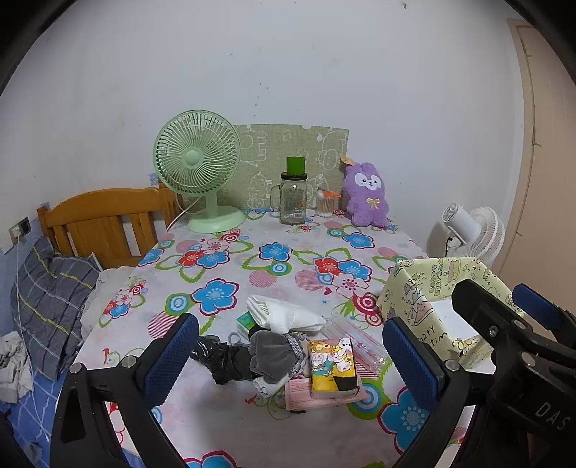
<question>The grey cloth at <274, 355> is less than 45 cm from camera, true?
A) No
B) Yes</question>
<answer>B</answer>
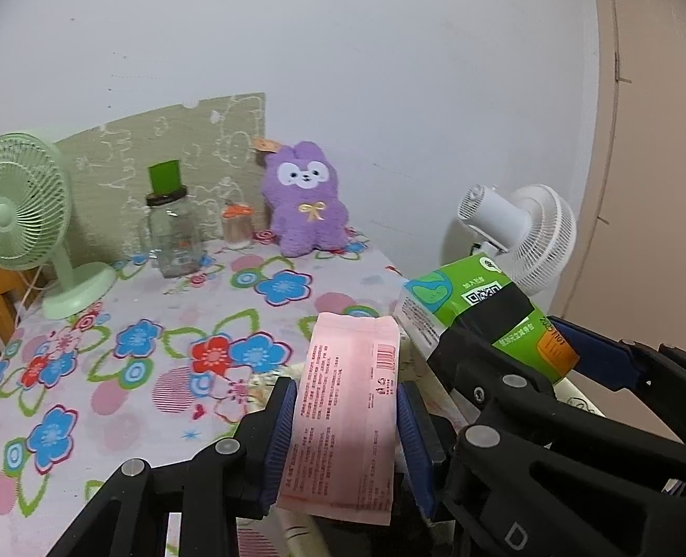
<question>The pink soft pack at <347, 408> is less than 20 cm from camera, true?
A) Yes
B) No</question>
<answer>A</answer>
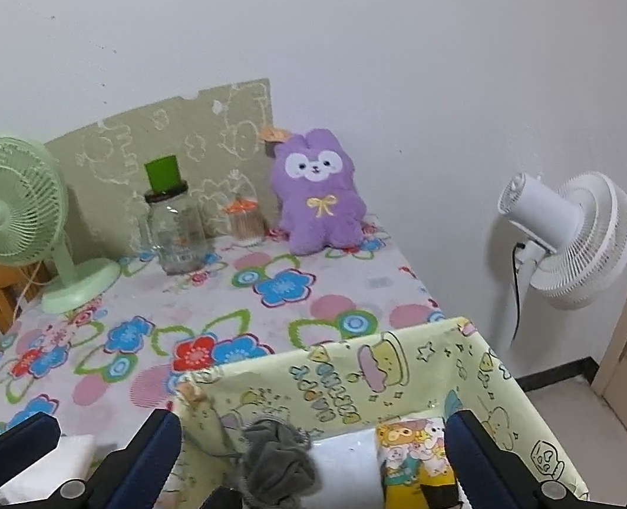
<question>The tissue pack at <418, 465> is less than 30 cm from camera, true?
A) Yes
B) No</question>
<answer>A</answer>
